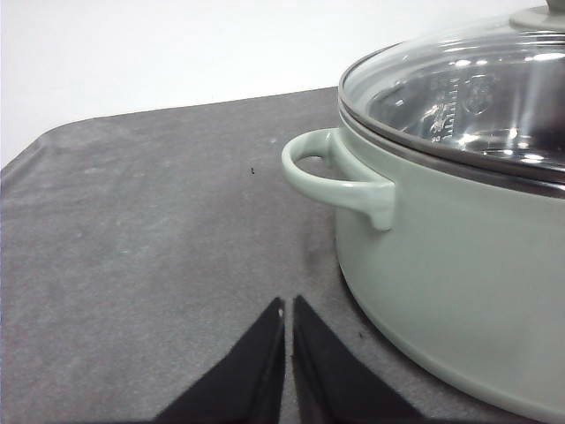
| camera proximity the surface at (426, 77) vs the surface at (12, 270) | the surface at (426, 77) |
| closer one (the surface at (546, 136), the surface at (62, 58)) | the surface at (546, 136) |
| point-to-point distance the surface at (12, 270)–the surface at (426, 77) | 0.387 metres |
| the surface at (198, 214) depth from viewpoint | 0.410 metres |
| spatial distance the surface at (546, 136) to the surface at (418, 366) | 0.215 metres |
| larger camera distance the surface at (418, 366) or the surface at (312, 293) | the surface at (312, 293) |
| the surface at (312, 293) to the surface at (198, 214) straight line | 0.169 metres |
